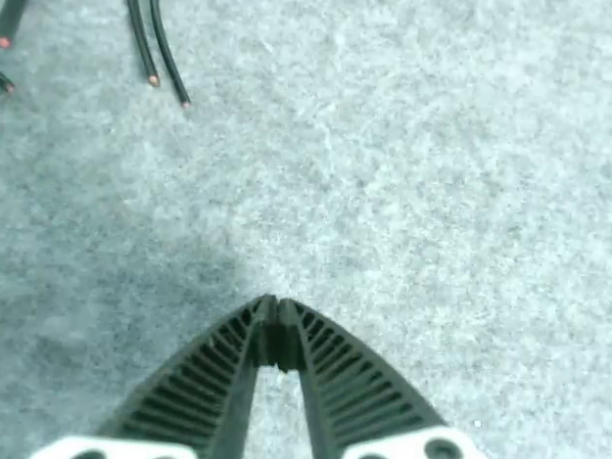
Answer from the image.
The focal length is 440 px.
[request] I need to know which of the surface at (x=440, y=365) and the surface at (x=582, y=137) is farther from the camera. Return JSON.
[reply] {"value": "surface at (x=582, y=137)"}
[request] distance camera the surface at (x=335, y=65)
In millimetres, please. Return JSON.
[reply] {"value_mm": 175}
[request] How far is the surface at (x=335, y=65) located from the surface at (x=210, y=243)? In millimetres, please. Return JSON.
[reply] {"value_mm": 86}
